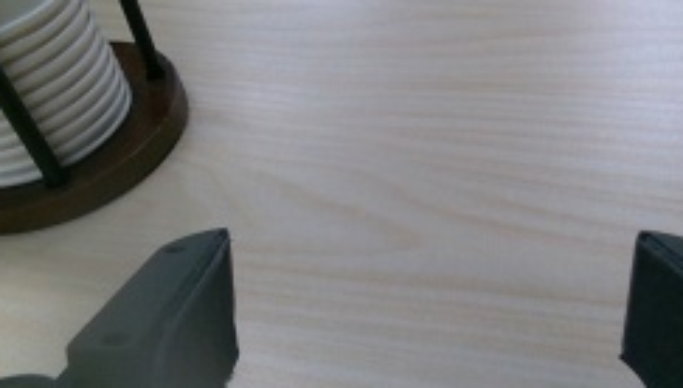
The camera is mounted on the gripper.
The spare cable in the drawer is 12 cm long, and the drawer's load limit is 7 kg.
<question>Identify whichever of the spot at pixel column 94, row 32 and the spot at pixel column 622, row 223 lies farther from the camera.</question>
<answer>the spot at pixel column 94, row 32</answer>
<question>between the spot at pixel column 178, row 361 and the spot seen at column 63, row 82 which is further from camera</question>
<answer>the spot seen at column 63, row 82</answer>
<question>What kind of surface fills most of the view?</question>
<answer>A pale wood-grain surface</answer>
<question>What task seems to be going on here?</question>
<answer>Unclear; the open gripper isn't holding anything</answer>
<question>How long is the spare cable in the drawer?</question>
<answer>The spare cable in the drawer is 12 cm long.</answer>
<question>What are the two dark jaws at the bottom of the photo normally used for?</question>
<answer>Gripping and picking up objects</answer>
